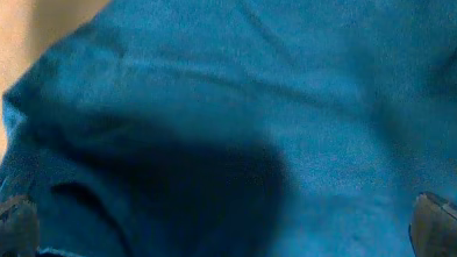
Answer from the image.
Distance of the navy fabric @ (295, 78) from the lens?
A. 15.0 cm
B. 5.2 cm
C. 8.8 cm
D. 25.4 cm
D.
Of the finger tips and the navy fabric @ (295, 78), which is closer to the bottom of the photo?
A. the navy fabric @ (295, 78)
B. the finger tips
B.
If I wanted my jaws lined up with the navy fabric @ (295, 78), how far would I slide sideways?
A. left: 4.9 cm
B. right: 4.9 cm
B.
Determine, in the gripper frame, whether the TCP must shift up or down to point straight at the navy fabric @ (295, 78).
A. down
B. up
A.
